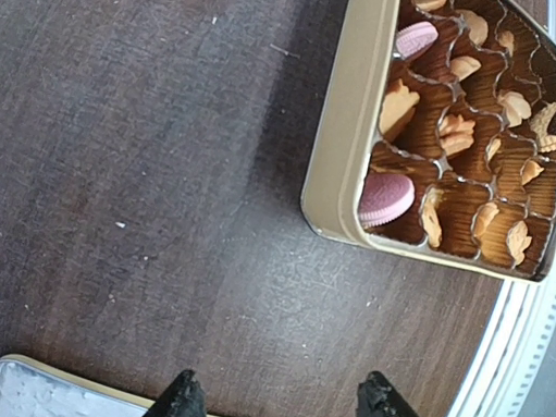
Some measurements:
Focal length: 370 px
Distance between end-effector fingertips and the pink cookie near (387, 194)?
A. 1.2 centimeters
B. 11.4 centimeters
C. 5.4 centimeters
D. 2.6 centimeters
B
